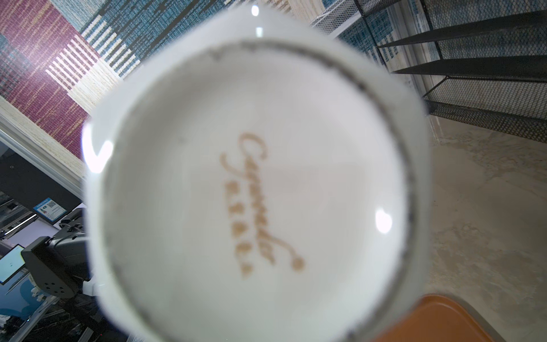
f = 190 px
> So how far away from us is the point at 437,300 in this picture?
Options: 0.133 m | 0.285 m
0.285 m
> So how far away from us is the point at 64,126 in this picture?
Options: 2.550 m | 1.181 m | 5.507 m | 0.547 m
0.547 m
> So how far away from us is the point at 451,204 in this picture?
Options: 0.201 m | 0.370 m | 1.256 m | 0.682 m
0.370 m
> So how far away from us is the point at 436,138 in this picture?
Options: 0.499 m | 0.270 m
0.499 m
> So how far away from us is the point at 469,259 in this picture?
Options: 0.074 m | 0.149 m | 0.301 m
0.301 m
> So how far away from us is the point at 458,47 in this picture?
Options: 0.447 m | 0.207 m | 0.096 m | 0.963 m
0.447 m
